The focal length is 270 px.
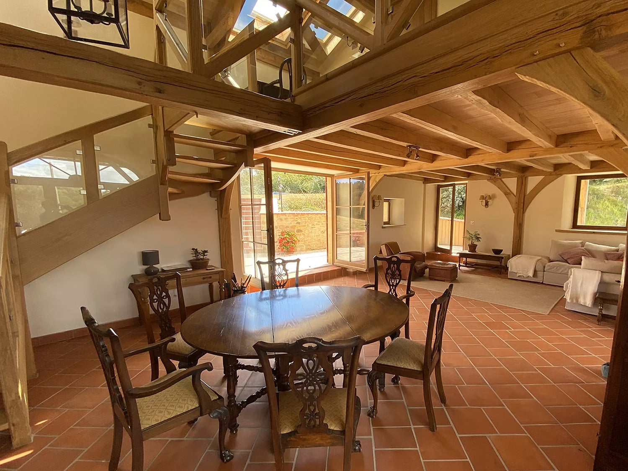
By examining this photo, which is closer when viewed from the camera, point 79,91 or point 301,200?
point 79,91

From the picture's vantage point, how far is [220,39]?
2.25m

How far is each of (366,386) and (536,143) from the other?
338 cm

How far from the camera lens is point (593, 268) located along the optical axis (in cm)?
370

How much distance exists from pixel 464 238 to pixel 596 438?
243 inches

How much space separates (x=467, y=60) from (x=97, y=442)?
3034mm

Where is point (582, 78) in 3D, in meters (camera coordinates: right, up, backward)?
(1.07, 0.62, -1.06)

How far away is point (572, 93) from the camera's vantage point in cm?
108

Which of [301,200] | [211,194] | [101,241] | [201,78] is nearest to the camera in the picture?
[201,78]

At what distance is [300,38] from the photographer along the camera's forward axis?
2.21 meters

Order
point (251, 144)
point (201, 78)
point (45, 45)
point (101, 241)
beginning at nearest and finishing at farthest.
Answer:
point (45, 45) → point (201, 78) → point (101, 241) → point (251, 144)

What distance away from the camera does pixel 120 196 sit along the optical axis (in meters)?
2.51

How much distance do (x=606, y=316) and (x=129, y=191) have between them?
5.89 m

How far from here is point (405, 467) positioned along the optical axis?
148cm

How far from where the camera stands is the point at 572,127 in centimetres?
283

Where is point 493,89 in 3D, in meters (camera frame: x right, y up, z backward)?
(1.23, 1.00, -1.82)

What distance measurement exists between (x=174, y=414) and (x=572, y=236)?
756 centimetres

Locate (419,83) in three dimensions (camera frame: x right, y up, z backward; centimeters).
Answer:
(59, 85, -150)

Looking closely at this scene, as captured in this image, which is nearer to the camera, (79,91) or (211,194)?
(79,91)

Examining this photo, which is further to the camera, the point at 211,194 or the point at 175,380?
the point at 211,194

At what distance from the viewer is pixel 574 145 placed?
3.03 metres

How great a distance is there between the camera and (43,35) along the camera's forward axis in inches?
49.7

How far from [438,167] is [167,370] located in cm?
449
